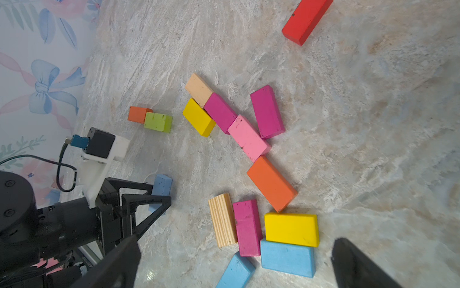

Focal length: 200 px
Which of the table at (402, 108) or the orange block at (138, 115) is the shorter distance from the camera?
The table
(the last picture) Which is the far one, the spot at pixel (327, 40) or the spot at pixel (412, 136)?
The spot at pixel (327, 40)
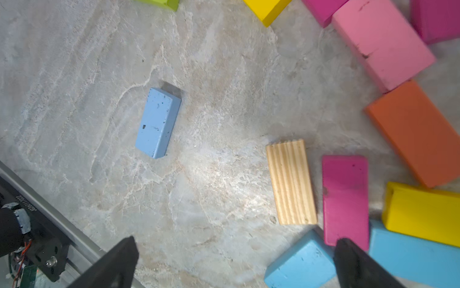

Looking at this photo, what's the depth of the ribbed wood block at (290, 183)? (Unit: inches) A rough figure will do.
6 in
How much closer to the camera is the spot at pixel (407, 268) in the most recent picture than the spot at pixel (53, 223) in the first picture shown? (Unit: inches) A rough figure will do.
5 in
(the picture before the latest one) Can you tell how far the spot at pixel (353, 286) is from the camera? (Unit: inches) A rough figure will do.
3 in
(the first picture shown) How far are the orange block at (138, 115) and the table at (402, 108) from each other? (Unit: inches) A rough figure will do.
17 in
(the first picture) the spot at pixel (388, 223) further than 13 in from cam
No
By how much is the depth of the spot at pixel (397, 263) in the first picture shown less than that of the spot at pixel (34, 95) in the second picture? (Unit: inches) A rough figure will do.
4 in
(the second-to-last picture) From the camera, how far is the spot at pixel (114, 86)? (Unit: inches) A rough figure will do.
20 in
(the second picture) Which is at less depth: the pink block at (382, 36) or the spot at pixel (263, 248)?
The pink block at (382, 36)
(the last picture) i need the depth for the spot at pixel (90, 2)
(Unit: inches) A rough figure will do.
9 in
